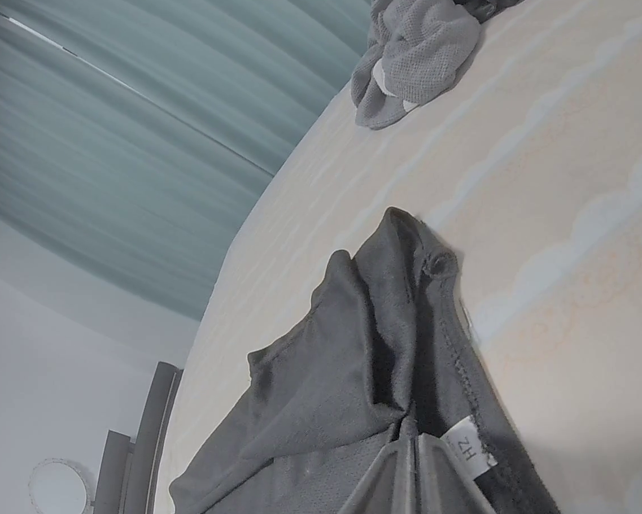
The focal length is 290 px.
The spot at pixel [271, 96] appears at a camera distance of 4.7 feet.
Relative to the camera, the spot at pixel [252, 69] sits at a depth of 4.5 feet.
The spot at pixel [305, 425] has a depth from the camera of 0.4 feet.
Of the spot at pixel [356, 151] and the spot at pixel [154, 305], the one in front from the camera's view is the spot at pixel [356, 151].
